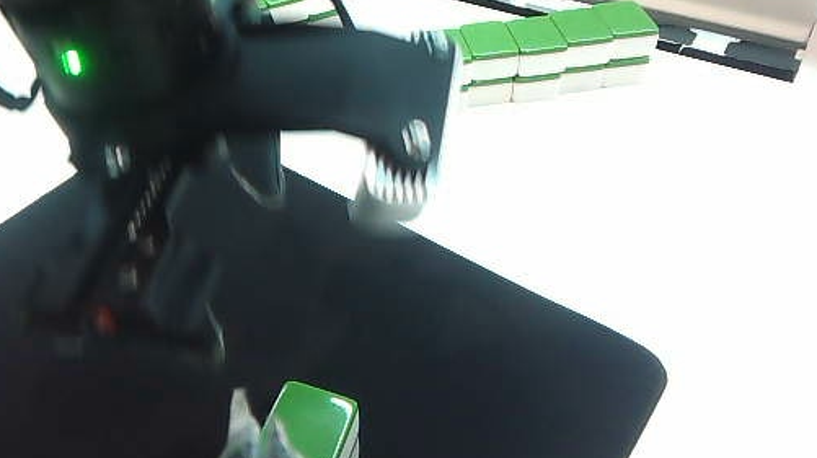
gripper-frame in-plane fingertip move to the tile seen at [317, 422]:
right by 0.001 m, down by 0.172 m
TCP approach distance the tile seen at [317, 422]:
0.133 m
